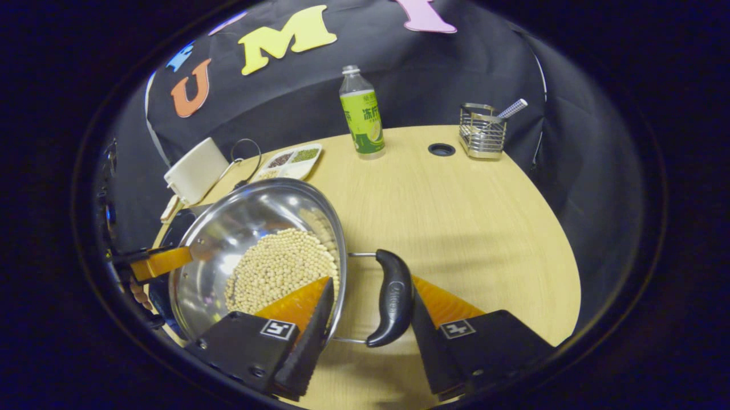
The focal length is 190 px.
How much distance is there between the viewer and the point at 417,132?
0.403 meters

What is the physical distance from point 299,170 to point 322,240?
20.8 cm

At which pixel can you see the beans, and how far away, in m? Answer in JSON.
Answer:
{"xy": [276, 273], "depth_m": 0.202}

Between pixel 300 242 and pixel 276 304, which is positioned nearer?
pixel 276 304

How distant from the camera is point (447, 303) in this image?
0.303ft

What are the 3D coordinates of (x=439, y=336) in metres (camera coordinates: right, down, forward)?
(0.035, 0.068, 0.061)

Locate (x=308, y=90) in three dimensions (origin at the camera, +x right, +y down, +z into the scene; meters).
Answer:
(-0.181, -0.423, 0.438)

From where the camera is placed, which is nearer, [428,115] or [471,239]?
[471,239]

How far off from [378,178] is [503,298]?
269 millimetres

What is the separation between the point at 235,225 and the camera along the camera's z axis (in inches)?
8.92

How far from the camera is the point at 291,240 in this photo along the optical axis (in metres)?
0.235

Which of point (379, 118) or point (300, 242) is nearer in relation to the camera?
point (300, 242)

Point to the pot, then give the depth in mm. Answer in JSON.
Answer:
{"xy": [256, 227], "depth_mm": 242}

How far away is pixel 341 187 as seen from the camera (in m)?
0.304

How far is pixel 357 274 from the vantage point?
19.0 cm

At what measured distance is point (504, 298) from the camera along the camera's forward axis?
0.418 feet

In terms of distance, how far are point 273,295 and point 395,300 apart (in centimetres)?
15.7

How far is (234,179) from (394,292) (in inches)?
21.99

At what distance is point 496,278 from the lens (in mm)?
147
